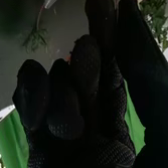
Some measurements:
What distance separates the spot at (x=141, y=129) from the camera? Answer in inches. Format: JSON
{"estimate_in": 62.2}
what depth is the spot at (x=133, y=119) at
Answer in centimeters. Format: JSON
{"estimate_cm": 154.7}
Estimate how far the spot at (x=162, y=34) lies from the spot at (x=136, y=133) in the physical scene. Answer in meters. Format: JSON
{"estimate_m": 1.995}
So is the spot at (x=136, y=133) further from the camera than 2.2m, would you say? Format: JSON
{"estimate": false}
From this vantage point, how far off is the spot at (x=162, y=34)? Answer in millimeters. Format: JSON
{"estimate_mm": 2758}
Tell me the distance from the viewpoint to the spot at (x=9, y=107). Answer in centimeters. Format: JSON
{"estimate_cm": 31.8}
